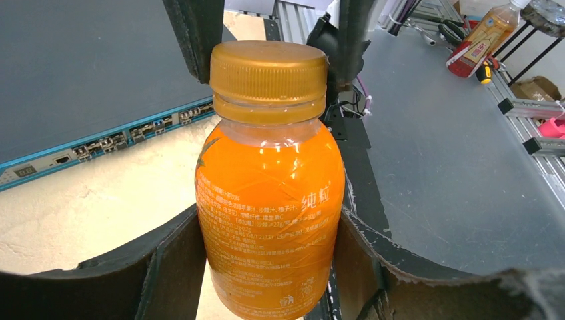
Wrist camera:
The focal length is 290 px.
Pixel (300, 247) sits 11 centimeters from the camera.
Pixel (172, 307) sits 9 centimeters from the camera.
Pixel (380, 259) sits 8 centimeters from the camera.
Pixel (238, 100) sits 9 centimeters from the camera.
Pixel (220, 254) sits 12 centimeters from the camera.
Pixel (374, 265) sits 7 centimeters from the camera.
